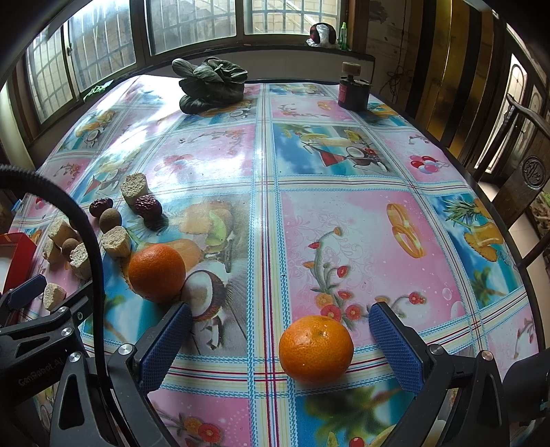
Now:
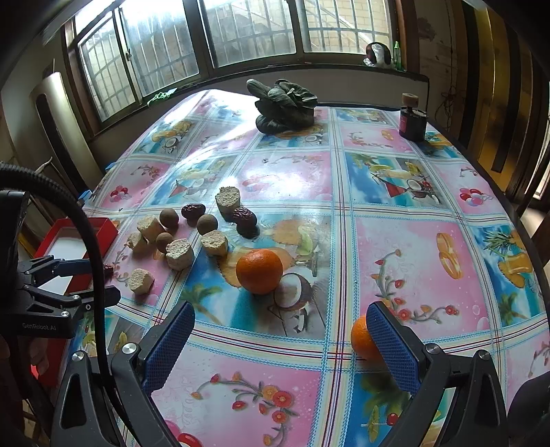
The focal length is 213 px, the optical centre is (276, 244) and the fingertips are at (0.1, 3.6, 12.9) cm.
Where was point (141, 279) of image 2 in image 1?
[52, 295]
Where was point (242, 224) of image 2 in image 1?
[146, 216]
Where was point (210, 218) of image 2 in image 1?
[112, 213]
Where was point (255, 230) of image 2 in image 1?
[161, 221]
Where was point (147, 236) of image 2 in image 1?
[59, 244]
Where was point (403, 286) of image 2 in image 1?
[348, 274]
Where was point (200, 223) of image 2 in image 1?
[101, 221]
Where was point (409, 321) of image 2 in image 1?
[362, 320]
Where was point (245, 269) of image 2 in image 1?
[133, 274]
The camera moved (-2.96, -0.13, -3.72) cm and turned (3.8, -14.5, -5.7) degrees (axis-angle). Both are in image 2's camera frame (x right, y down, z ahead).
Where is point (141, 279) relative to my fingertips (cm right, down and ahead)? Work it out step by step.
Same point in image 1: (52, 295)
Lens distortion: too large to triangulate
Estimated depth ≈ 17.3 cm
Right of the camera ≈ -13.0 cm
Down from the camera ≈ 3.4 cm
From the fingertips = (right, down, depth) − fingertips = (-13.0, 3.4, 17.3) − (0.1, 3.6, 12.9) = (-13.1, -0.2, 4.4) cm
Between the fingers? no
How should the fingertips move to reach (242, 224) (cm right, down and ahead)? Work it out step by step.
Same point in image 1: (146, 216)
Lens distortion: too large to triangulate
Estimated depth ≈ 20.7 cm
Right of the camera = (x − centre x) × depth / focal length = (242 − 276) × 20.7 / 213 = -3.3 cm
Down from the camera = (y − centre y) × depth / focal length = (224 − 244) × 20.7 / 213 = -1.9 cm
From the fingertips = (right, down, depth) − fingertips = (-3.3, -1.9, 20.7) − (0.1, 3.6, 12.9) = (-3.4, -5.5, 7.8) cm
Between the fingers? no
